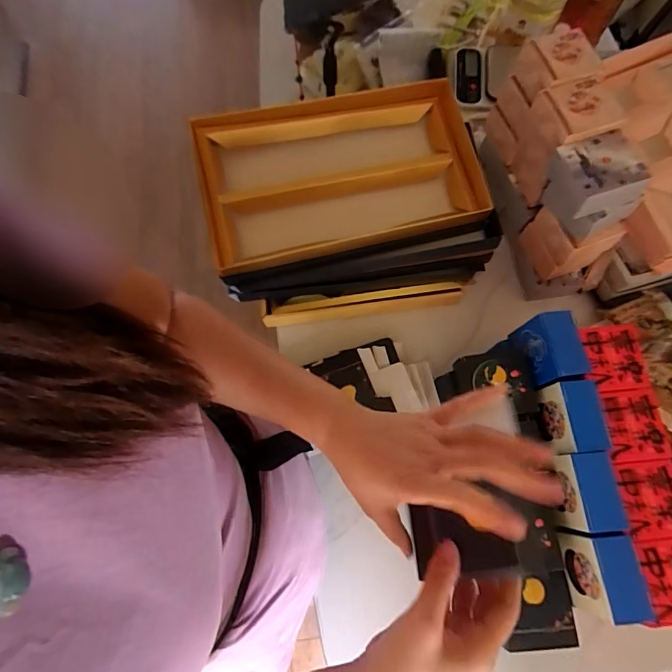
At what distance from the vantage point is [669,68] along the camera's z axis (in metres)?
0.710

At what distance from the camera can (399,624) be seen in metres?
0.325

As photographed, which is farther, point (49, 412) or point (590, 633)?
point (590, 633)

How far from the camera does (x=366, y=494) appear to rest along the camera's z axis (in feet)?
1.125

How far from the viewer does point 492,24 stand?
83.6 centimetres

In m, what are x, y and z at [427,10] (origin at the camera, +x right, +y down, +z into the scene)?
(0.180, -0.636, 0.847)

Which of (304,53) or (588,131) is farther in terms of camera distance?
(304,53)

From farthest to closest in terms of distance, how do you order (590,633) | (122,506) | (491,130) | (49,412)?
(491,130)
(590,633)
(122,506)
(49,412)

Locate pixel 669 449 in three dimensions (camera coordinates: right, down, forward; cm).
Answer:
(41.0, 13.9, 53.2)

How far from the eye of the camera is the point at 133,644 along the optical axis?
0.756ft

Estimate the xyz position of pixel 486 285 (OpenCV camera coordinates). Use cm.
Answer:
(26.6, -9.0, 76.6)

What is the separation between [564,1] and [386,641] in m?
1.014

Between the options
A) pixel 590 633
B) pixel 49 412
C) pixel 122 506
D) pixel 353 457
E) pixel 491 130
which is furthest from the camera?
pixel 491 130

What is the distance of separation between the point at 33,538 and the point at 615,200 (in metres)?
0.664

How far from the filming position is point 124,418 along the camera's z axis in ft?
0.809

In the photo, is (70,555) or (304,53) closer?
(70,555)

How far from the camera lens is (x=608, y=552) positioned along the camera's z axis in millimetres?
499

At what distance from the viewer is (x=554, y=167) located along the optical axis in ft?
1.901

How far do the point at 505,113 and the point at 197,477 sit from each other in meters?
0.691

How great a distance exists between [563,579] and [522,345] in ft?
0.990

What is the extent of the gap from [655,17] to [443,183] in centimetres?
99.4

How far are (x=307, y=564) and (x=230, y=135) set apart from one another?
0.584 meters

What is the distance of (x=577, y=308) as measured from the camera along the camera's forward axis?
2.387 ft
